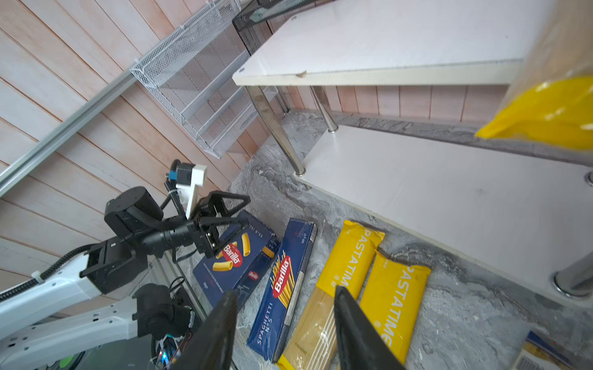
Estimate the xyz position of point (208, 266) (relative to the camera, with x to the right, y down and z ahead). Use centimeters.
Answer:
(-18.4, 20.0, 51.8)

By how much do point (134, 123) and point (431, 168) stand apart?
0.779 m

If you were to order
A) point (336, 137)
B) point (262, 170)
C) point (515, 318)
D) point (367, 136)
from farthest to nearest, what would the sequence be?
point (262, 170) > point (336, 137) > point (367, 136) > point (515, 318)

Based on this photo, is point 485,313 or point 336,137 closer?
point 485,313

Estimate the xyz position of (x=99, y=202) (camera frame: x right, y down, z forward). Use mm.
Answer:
(-544, 58, 616)

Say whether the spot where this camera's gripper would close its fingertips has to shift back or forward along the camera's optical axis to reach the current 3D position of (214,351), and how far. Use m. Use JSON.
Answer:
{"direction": "back", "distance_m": 0.031}

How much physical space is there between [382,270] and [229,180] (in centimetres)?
66.2

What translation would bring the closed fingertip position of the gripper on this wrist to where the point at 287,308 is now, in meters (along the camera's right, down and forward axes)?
(0.011, 0.189, 0.320)

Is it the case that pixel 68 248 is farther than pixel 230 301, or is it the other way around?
pixel 68 248

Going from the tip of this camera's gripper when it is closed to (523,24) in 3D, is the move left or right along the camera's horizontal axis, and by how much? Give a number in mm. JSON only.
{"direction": "right", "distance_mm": 165}

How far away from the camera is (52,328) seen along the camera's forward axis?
372 mm

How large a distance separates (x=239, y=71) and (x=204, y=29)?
0.339 meters

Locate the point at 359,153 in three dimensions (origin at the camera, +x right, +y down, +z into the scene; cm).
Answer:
(19.2, -6.6, 51.2)

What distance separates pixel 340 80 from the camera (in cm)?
22.5

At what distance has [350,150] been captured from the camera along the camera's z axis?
0.531m

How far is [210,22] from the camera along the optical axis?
23.71 inches

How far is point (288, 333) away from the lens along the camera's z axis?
41.7 centimetres

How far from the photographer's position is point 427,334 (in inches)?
12.88

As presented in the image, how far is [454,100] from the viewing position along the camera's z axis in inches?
20.09

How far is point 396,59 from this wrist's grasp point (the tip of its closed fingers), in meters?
0.205

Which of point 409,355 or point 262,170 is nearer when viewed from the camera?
point 409,355

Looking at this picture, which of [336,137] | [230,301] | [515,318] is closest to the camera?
[230,301]

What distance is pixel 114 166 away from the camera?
61.5 cm

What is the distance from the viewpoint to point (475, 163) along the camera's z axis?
374mm

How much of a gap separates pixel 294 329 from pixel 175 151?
0.619 metres

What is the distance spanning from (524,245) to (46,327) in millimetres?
782

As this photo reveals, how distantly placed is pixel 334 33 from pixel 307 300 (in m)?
0.440
